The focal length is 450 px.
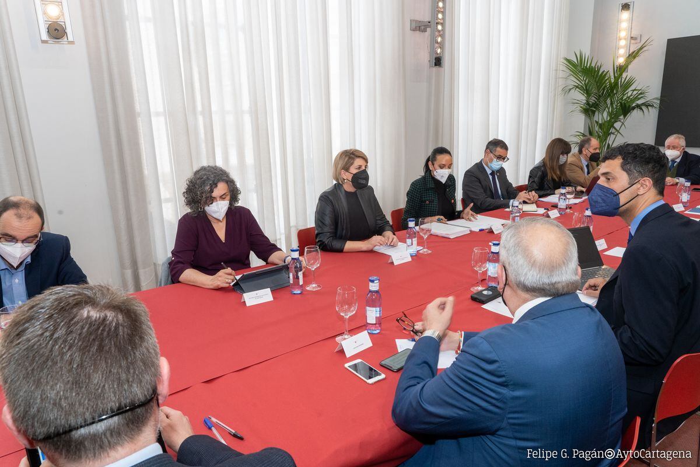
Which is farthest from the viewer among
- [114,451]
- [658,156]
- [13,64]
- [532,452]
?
[13,64]

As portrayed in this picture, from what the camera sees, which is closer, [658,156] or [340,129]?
[658,156]

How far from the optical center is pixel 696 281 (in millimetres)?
1780

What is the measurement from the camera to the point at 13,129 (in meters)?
3.48

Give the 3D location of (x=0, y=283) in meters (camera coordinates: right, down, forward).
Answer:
(-1.78, 0.25, 2.31)

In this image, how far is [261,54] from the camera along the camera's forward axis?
15.0 ft

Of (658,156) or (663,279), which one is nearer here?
(663,279)

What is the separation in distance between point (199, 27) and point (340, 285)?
306 centimetres

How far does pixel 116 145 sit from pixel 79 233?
32.9 inches

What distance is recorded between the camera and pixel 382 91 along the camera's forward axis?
223 inches

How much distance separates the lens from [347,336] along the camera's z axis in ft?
6.26

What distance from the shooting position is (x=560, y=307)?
1343 millimetres

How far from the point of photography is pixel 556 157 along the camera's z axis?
563 centimetres

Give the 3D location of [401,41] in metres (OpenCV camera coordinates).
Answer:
(0.65, -2.42, 5.71)

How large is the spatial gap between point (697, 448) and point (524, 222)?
193 cm

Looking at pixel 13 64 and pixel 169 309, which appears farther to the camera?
pixel 13 64

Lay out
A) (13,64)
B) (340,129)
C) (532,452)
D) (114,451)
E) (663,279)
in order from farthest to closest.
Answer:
(340,129), (13,64), (663,279), (532,452), (114,451)

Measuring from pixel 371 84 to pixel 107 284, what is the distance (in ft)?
16.3

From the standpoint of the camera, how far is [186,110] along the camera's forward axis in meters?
4.26

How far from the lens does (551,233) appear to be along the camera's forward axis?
4.75ft

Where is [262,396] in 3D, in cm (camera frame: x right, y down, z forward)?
(-30, 55, 154)

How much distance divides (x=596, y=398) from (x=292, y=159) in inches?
165

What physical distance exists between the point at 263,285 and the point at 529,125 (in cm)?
668
